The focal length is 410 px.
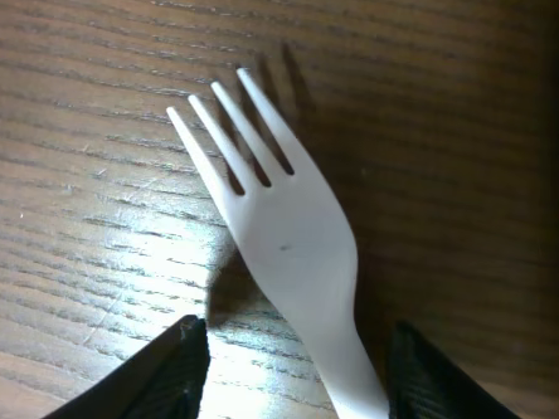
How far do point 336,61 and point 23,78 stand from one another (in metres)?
0.071

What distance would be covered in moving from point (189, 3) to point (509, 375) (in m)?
0.115

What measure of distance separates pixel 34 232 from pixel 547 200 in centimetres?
12.2

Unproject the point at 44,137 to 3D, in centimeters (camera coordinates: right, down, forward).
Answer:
(-5.5, -1.7, 9.7)

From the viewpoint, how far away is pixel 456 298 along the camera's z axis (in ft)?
0.314

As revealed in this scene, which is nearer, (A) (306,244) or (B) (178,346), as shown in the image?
(B) (178,346)

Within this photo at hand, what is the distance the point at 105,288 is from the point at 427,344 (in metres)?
0.079

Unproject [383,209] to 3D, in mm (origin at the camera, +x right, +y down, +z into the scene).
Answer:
(24, 0, 92)

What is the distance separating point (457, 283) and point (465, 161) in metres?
0.029

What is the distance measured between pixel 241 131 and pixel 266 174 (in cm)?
1.1

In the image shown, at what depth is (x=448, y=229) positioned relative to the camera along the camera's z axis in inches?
3.61

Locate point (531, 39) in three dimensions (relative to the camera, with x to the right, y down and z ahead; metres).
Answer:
(0.051, -0.034, 0.080)

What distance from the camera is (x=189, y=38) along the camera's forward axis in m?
0.087

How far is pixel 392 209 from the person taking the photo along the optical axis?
0.302ft

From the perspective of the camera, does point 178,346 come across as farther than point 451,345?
No

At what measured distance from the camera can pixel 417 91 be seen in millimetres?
85

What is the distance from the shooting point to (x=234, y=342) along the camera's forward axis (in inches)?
4.18

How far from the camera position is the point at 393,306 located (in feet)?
0.322

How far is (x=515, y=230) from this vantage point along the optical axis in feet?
0.295

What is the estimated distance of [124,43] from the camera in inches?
3.52
